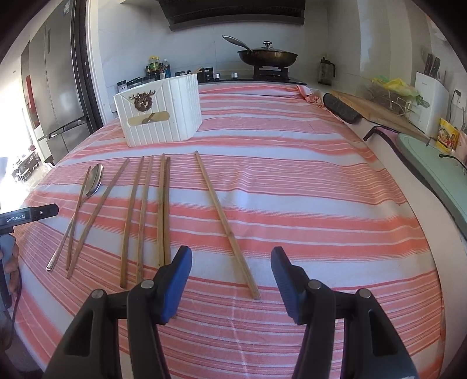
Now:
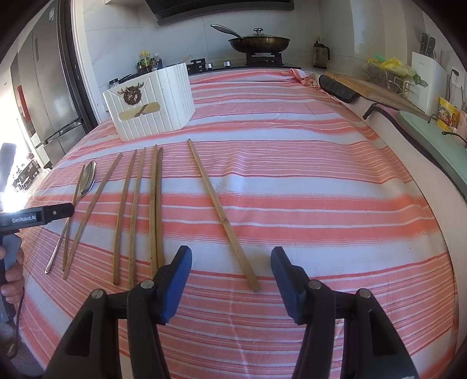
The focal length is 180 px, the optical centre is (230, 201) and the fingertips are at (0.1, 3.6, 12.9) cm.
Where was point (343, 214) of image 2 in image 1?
[338, 232]
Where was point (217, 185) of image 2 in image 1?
[223, 199]
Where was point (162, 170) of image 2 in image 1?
[169, 180]
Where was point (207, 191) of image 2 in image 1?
[213, 204]
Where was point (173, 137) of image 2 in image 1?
[180, 147]
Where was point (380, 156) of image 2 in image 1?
[377, 179]
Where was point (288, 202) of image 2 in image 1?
[288, 219]
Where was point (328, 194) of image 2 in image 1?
[325, 214]
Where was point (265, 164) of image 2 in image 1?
[268, 181]
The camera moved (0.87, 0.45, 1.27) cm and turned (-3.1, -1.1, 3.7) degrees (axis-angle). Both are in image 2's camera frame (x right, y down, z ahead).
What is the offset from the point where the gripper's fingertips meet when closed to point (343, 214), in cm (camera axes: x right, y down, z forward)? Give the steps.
In image 1: (338, 232)
Lens distortion: too large to triangulate
Depth ~ 14.2 cm
Right of the camera ~ 10.5 cm
Down from the camera ~ 1.2 cm
Offset = (right, down, depth) - fingertips = (10.5, 1.2, 14.2) - (0.1, 3.6, 12.9) = (10.4, -2.4, 1.3) cm
Would closing now pinch that exact spot? no
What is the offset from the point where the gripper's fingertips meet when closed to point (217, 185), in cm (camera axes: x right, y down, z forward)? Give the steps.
In image 1: (223, 199)
Lens distortion: small
With the camera's turn undone = (223, 199) rotated by (3.1, 1.1, -3.7) degrees = (226, 190)
Disparity in x = 226 - 217 = 9 px, too small to triangulate
Depth ~ 18.8 cm
Right of the camera = (x - centre x) * depth / focal length = (217 - 230) * 18.8 / 180 = -1.4 cm
Down from the camera = (y - centre y) * depth / focal length = (185 - 201) * 18.8 / 180 = -1.7 cm
Offset = (right, down, depth) - fingertips = (-1.4, -1.7, 18.8) - (0.1, 3.6, 12.9) = (-1.5, -5.3, 5.9) cm
Would closing now pinch that exact spot? no
